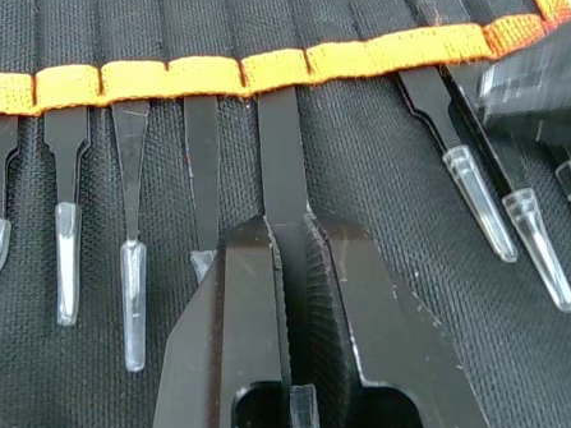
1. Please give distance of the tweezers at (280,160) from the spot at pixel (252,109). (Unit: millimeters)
About 15 mm apart.
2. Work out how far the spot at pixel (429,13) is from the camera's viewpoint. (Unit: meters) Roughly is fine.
Somewhere near 0.13 m.
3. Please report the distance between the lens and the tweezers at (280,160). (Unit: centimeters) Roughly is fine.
Close to 11 cm.
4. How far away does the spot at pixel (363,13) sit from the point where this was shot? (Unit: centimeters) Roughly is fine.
13 cm.
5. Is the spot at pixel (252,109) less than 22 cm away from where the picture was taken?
yes
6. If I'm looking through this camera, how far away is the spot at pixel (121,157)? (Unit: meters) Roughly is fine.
0.11 m or so.
